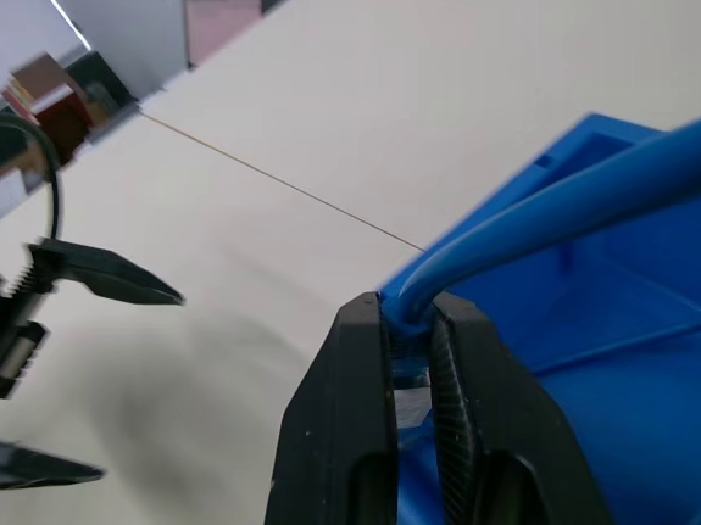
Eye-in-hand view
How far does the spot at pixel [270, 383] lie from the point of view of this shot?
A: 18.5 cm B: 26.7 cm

B

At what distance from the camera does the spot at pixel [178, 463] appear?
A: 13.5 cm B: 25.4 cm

B

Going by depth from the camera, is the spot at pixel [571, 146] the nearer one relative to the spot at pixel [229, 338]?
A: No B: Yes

B

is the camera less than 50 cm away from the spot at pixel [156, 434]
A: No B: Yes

B

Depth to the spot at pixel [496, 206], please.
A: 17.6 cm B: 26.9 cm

A

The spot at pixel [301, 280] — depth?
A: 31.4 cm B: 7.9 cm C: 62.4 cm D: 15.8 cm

A

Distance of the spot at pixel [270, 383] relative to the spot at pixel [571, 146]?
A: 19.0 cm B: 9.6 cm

A

